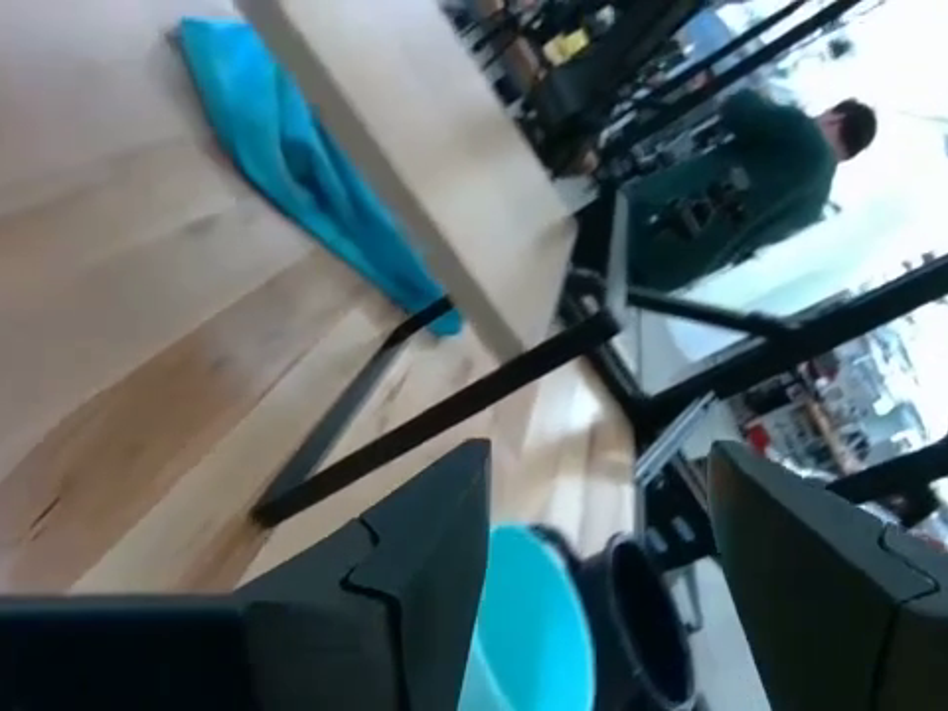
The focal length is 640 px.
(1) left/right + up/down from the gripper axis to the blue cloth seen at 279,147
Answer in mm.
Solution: 188 millimetres to the left and 45 millimetres up.
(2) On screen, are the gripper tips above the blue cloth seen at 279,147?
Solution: No.
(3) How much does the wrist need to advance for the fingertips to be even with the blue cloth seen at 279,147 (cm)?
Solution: 33.7 centimetres.
